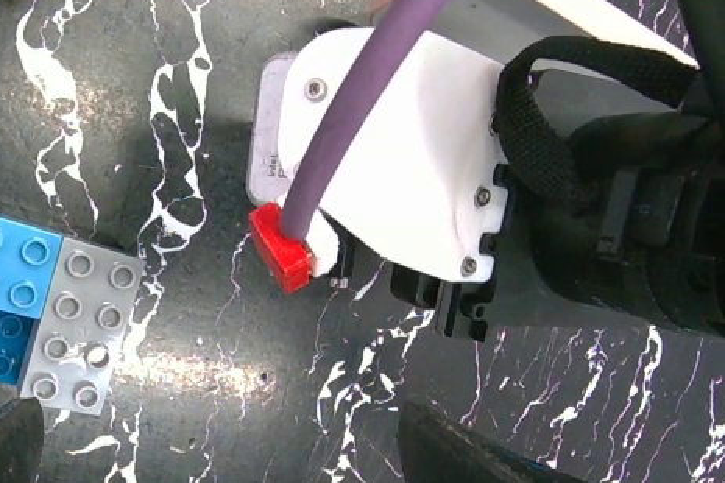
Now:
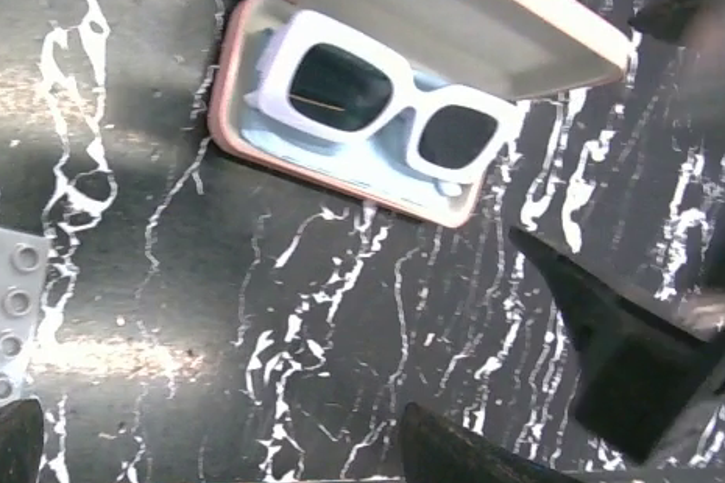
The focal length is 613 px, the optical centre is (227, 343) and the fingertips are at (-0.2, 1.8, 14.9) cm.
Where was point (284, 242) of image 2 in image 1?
[365, 276]
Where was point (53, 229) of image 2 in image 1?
[144, 250]
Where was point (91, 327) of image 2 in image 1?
[171, 345]
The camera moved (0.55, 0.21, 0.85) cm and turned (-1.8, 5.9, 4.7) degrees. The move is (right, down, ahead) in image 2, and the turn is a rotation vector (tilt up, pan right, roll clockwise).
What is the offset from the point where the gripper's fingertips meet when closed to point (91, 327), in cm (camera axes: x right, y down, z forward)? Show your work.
Match in image 1: (171, 345)
Lens distortion: small, but the shift is too small to rely on once the turn is undone
Depth by eye ≈ 27.1 cm
Right of the camera = (x - centre x) × depth / focal length = (91 - 227) × 27.1 / 613 = -6.0 cm
Down from the camera = (y - centre y) × depth / focal length = (327 - 343) × 27.1 / 613 = -0.7 cm
From the fingertips = (right, down, depth) - fingertips = (-6.0, -0.7, 27.1) - (-0.2, 1.8, 14.9) = (-5.8, -2.5, 12.2) cm
Between the fingers? no
